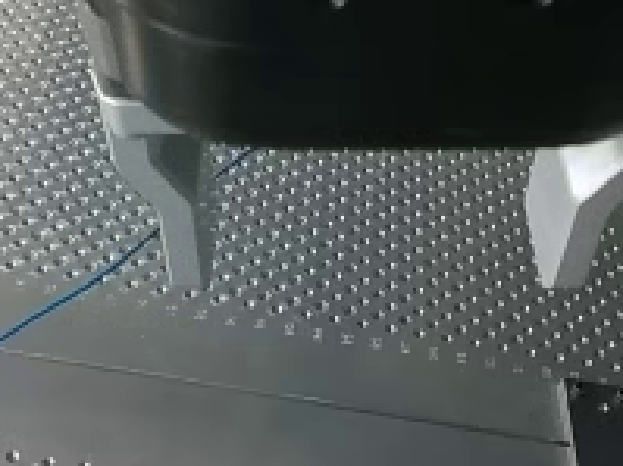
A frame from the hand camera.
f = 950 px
Depth-wise, which is further back, pixel x=621, y=336 or pixel x=142, y=405? Use a full sentence. Answer: Looking at pixel x=621, y=336 and pixel x=142, y=405, the one further back is pixel x=621, y=336.
Is pixel x=101, y=157 further back in the scene than pixel x=45, y=358? (Y/N) Answer: Y
please estimate depth for pixel x=67, y=339
Answer in cm. Use a full sentence. Answer: In camera coordinates, pixel x=67, y=339 has a depth of 59.6cm.
What's the z-distance of pixel x=433, y=279 from the camera? Answer in cm. Use a full sentence. Answer: The depth of pixel x=433, y=279 is 69.4cm.
What's the spatial distance between pixel x=142, y=405 and pixel x=621, y=336? Answer in cm. Use a full sentence. Answer: Measured point to point, pixel x=142, y=405 and pixel x=621, y=336 are 34.6cm apart.
i need the depth for pixel x=483, y=323
Answer in cm. Use a full sentence. Answer: In this image, the depth of pixel x=483, y=323 is roughly 67.4cm.
